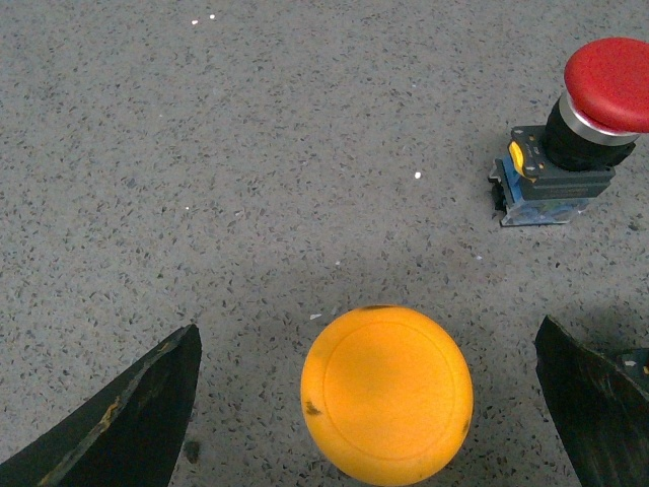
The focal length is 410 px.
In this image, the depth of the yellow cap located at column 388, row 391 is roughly 0.086 m.
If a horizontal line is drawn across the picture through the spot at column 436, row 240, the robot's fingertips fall below it.
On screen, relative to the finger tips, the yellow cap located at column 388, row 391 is lower.
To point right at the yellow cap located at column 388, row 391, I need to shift 0.005 m to the right and 0.000 m down.
